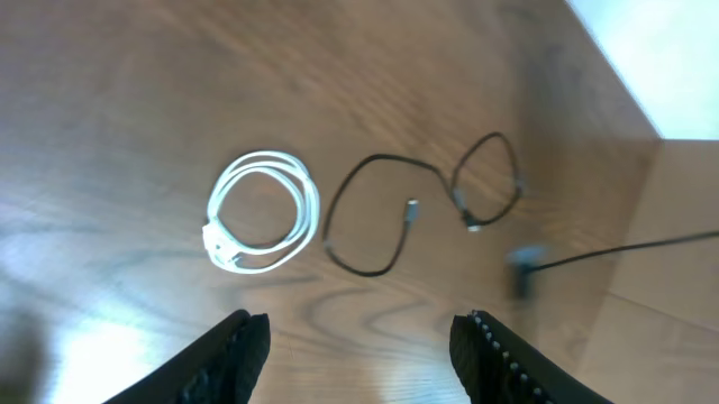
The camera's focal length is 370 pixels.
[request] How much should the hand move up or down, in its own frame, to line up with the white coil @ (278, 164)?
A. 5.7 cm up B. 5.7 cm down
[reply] B
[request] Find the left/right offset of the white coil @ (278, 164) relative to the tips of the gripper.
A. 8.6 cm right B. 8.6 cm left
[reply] B
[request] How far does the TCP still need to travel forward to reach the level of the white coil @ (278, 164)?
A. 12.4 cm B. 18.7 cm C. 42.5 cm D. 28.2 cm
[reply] D
